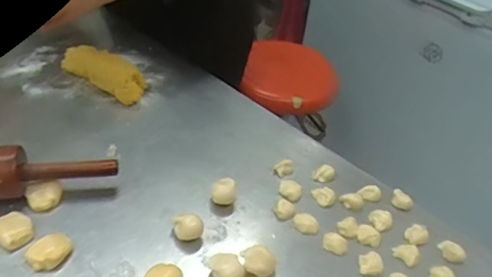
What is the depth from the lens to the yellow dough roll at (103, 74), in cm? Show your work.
Edges: (66, 49), (143, 94)
True span parallel to the image plane ≈ 14.4 cm
Span in the image = √((143 − 66)² + (94 − 49)²) = 89 px
Focal length ≈ 470 px
Distance = focal length × true span ÷ span in the image = 470 × 14.4 ÷ 89 = 76.0 cm
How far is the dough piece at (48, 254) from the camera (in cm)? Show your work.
Edges: (31, 267), (68, 236)
True span parallel to the image plane ≈ 5.2 cm
Span in the image = √((68 − 31)² + (267 − 236)²) = 48 px
Distance = focal length × true span ÷ span in the image = 470 × 5.2 ÷ 48 = 50.9 cm
